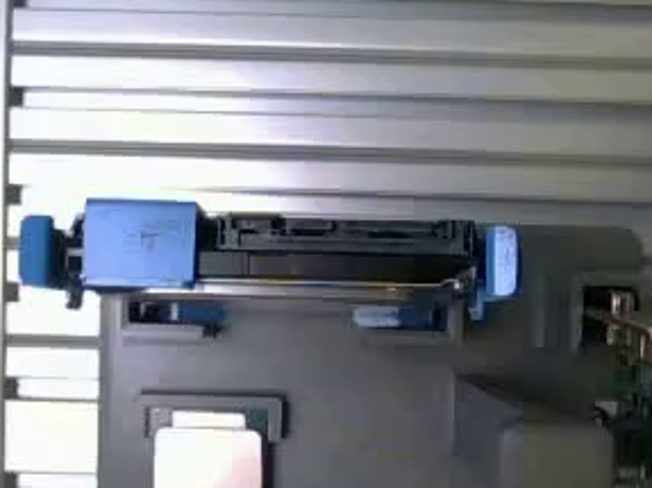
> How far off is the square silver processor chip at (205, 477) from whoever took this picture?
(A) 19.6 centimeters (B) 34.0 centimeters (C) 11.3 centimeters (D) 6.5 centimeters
B
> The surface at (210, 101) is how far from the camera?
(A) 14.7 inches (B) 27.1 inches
A
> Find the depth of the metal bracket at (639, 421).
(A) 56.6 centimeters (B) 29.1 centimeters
B
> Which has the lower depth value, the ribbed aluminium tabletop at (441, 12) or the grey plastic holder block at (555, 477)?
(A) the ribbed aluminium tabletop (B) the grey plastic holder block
B
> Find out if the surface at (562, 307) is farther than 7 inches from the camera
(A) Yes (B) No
A
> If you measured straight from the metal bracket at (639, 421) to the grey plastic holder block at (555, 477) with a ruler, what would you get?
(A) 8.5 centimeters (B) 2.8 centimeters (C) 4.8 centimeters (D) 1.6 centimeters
A
